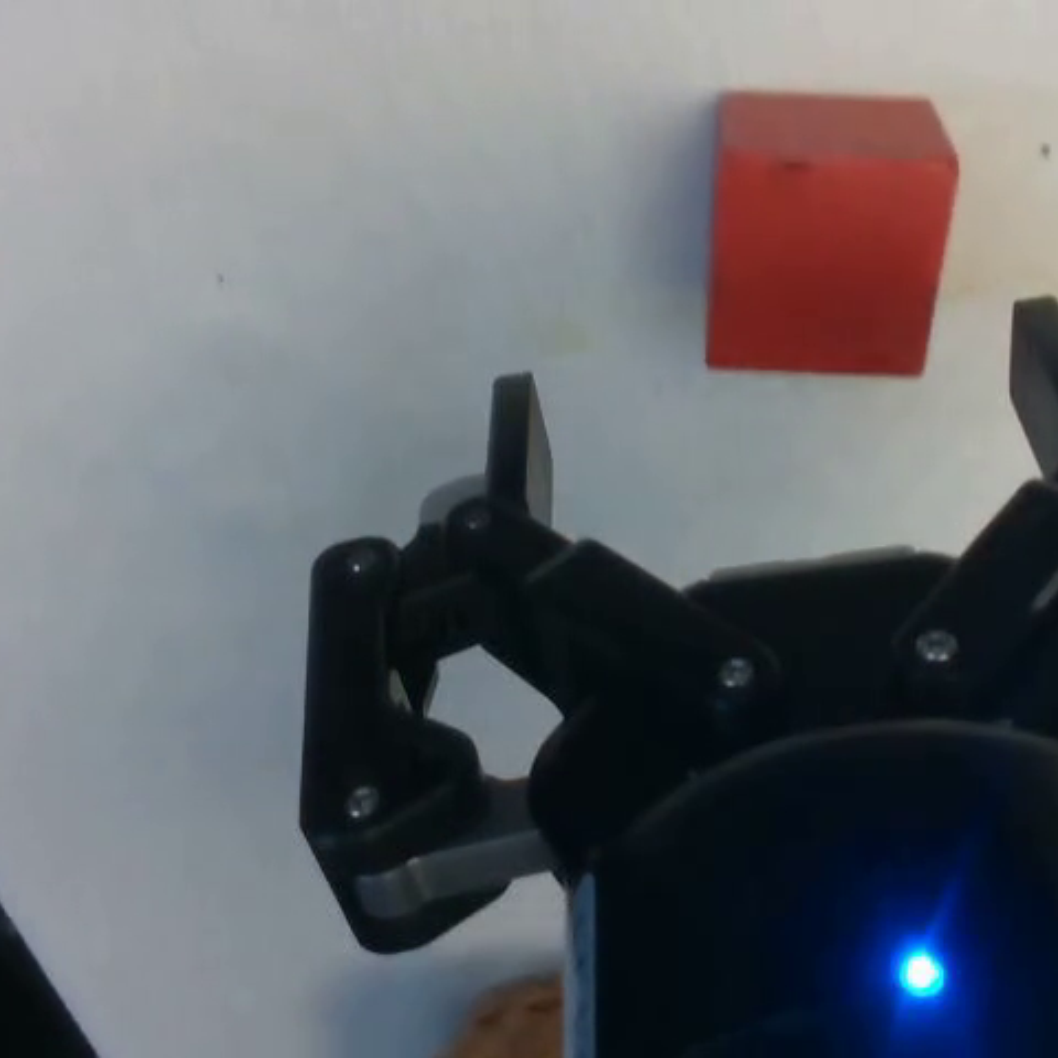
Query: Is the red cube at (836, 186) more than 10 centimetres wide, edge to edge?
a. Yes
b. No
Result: b
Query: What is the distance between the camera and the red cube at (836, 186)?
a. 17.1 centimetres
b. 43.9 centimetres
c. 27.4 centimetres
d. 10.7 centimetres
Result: c
